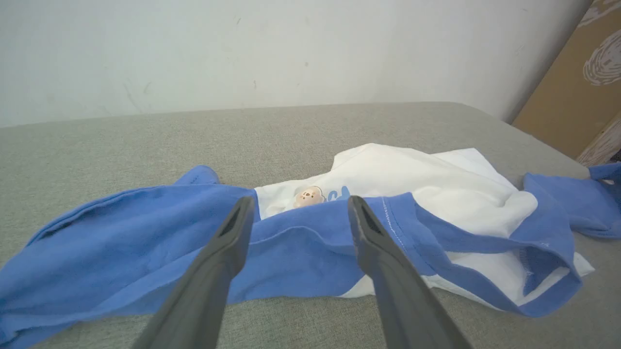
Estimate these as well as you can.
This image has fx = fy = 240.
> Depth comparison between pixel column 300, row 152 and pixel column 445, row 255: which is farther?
pixel column 300, row 152
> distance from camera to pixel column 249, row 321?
164 millimeters
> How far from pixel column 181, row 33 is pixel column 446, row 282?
578 millimeters
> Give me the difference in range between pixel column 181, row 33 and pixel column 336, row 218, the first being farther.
275 millimeters
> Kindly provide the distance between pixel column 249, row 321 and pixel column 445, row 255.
143 millimeters
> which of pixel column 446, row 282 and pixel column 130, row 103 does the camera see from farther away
pixel column 130, row 103
